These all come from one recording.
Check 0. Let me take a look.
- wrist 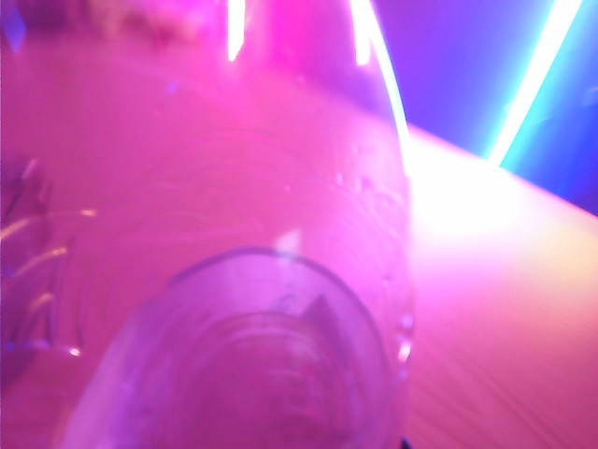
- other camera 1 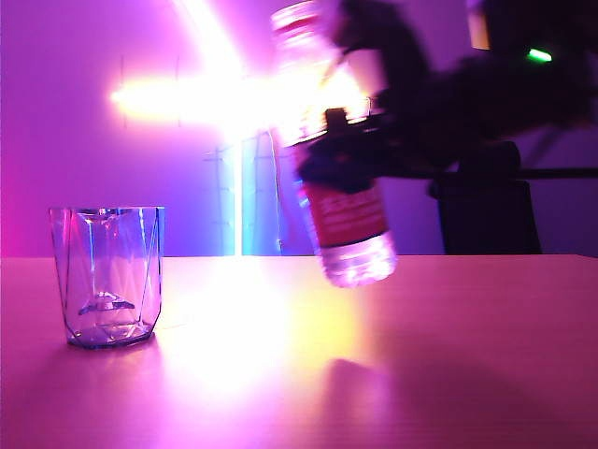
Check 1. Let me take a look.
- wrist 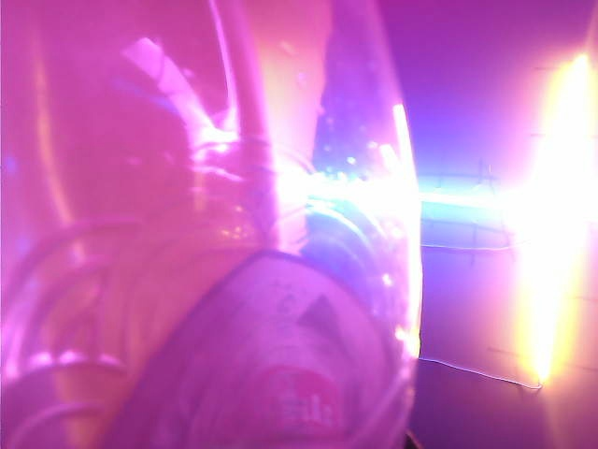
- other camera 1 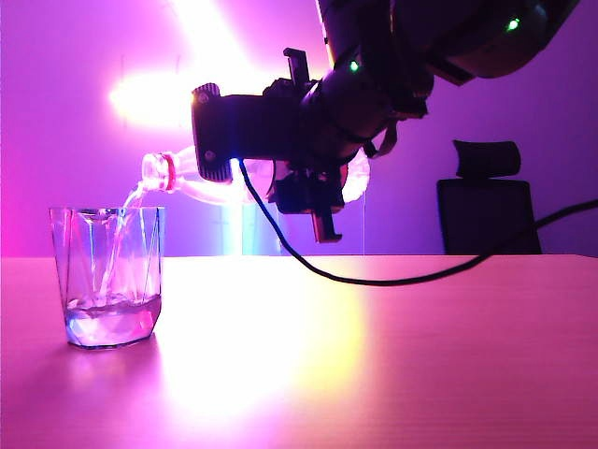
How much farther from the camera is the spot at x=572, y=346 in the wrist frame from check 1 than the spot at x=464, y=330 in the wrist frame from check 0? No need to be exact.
46 in
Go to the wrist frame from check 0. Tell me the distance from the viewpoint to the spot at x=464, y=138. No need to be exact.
69 in
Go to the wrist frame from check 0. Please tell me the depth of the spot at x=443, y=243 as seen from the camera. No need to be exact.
16 in
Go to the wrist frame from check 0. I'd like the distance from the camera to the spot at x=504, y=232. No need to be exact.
18 in
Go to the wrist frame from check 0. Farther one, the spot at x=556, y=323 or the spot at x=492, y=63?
the spot at x=492, y=63
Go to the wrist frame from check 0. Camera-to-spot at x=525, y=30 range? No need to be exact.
58 in
